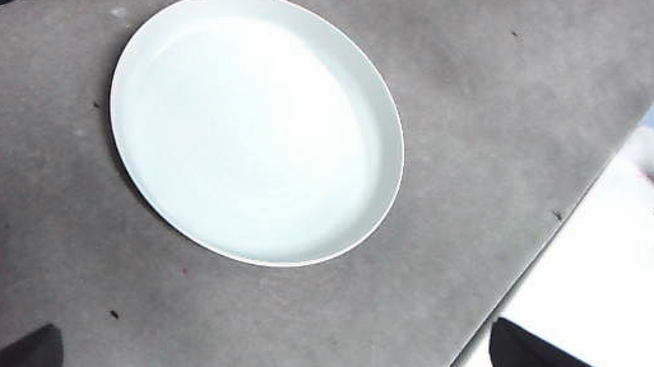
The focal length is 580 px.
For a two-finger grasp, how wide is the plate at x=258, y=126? My estimate is 18.8 centimetres.
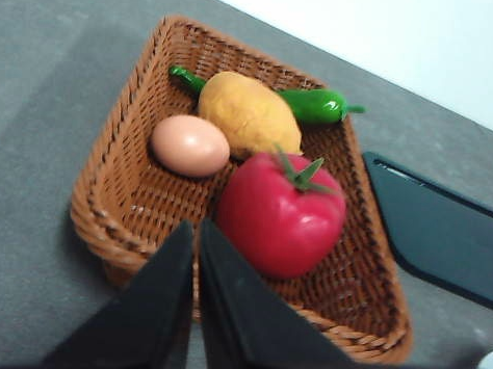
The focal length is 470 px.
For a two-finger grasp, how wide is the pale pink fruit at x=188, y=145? My estimate is 5.9 centimetres.
